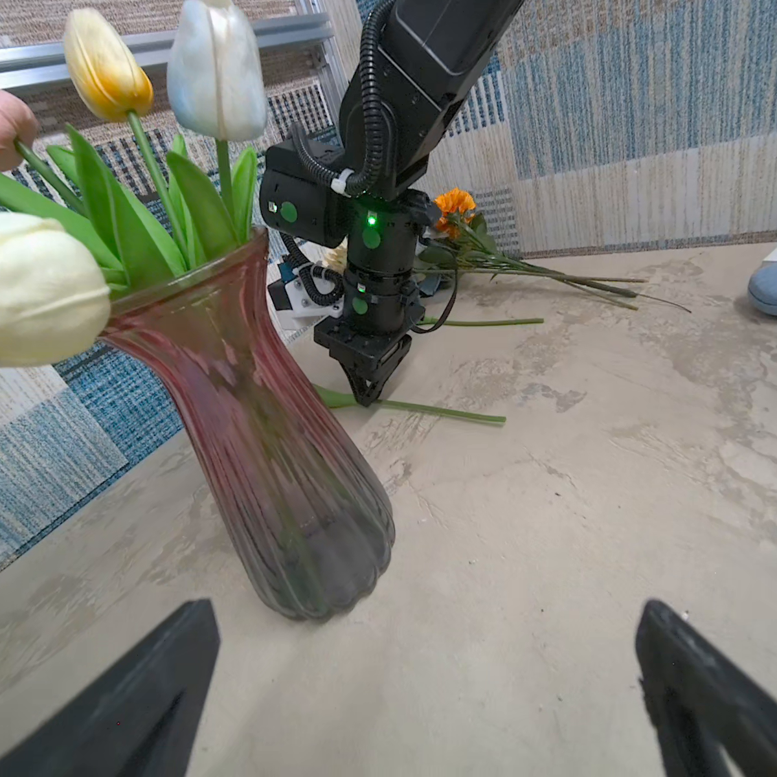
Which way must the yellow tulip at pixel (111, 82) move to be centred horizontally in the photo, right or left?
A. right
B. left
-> A. right
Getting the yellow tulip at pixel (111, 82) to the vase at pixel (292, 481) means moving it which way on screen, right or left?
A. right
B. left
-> A. right
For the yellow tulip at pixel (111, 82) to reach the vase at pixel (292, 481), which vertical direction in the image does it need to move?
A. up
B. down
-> B. down
